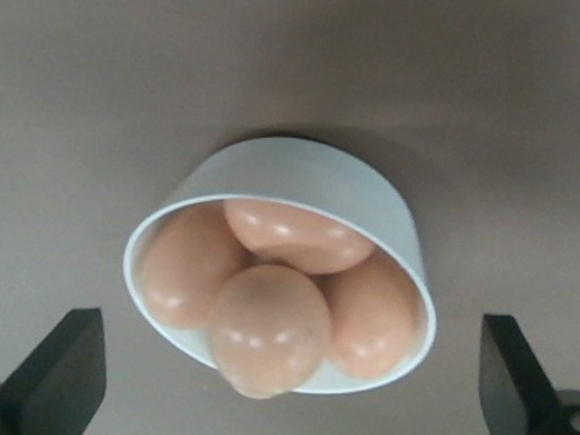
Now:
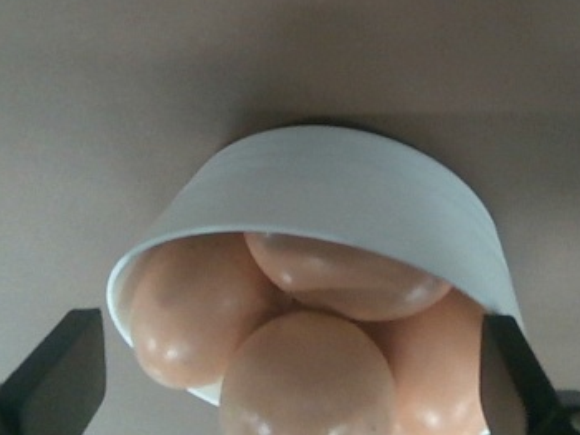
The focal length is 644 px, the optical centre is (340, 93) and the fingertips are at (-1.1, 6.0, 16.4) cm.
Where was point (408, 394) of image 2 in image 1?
[342, 329]
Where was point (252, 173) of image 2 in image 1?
[234, 166]
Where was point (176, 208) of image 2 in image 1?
[180, 191]
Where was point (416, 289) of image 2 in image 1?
[347, 250]
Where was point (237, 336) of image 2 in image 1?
[218, 285]
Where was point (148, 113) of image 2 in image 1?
[159, 126]
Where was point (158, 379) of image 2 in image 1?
[161, 326]
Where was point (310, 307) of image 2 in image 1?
[271, 263]
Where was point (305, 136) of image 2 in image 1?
[276, 143]
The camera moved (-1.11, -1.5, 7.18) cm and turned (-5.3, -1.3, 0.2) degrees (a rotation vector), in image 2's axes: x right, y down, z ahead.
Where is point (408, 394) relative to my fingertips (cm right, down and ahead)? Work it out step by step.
Match in image 1: (342, 329)
Lens distortion: small
Corrected for the turn = (342, 329) rotated by (5.3, 1.3, -0.2) degrees = (357, 263)
Parallax in y = 263 − 394 = -131 px
Pixels from centre = 263 − 93 = 170 px
Depth = (focal length × move down − pixels from centre × move ahead) ÷ parallax = (644 × (-1.5) − 170 × 7.18) ÷ (-131) = (-966 − 1220.6) ÷ (-131) = -2186.6 ÷ (-131) = 16.7 cm
Right of the camera = (x − centre x) × depth ÷ focal length = (408 − 340) × 16.7 ÷ 644 = 1.8 cm
Down from the camera = (y − centre y) × depth ÷ focal length = (394 − 93) × 16.7 ÷ 644 = 7.8 cm
Offset = (right, down, depth) − fingertips = (1.8, 7.8, 16.7) − (-1.1, 6.0, 16.4) = (2.9, 1.8, 0.3) cm
Would the fingertips close on that exact spot? no
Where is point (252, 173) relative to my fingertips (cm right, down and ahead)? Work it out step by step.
Match in image 1: (234, 166)
Lens distortion: small
Corrected for the turn = (234, 166) rotated by (5.3, 1.3, -0.2) degrees = (250, 106)
Parallax in y = 106 − 173 = -67 px
Pixels from centre = 106 − 93 = 13 px
Depth = (focal length × move down − pixels from centre × move ahead) ÷ parallax = (644 × (-1.5) − 13 × 7.18) ÷ (-67) = (-966 − 93.34) ÷ (-67) = -1059.34 ÷ (-67) = 15.8 cm
Right of the camera = (x − centre x) × depth ÷ focal length = (252 − 340) × 15.8 ÷ 644 = -2.2 cm
Down from the camera = (y − centre y) × depth ÷ focal length = (173 − 93) × 15.8 ÷ 644 = 2.0 cm
Offset = (right, down, depth) − fingertips = (-2.2, 2.0, 15.8) − (-1.1, 6.0, 16.4) = (-1.1, -4.0, -0.6) cm
Would the fingertips close on that exact spot? no
